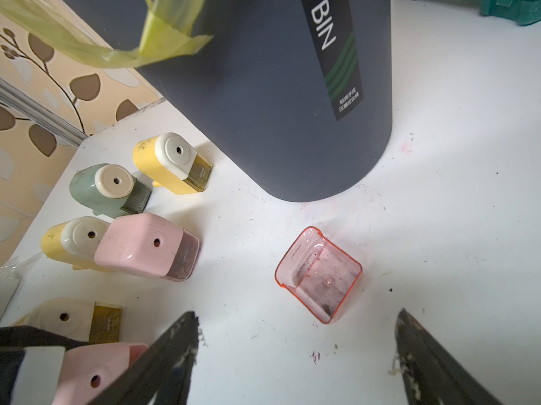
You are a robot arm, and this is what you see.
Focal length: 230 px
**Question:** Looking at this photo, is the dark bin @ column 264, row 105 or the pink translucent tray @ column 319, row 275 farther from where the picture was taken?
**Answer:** The pink translucent tray

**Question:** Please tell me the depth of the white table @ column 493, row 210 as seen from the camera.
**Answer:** Roughly 16.3 centimetres

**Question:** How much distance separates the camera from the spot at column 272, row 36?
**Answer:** Roughly 11.5 centimetres

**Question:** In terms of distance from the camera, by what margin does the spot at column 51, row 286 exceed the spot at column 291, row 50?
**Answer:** Roughly 32.8 centimetres

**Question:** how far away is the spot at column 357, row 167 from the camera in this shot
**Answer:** Roughly 21.5 centimetres

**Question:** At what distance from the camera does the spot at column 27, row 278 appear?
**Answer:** Roughly 50.8 centimetres

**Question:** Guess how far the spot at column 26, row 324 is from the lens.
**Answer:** Roughly 24.2 centimetres

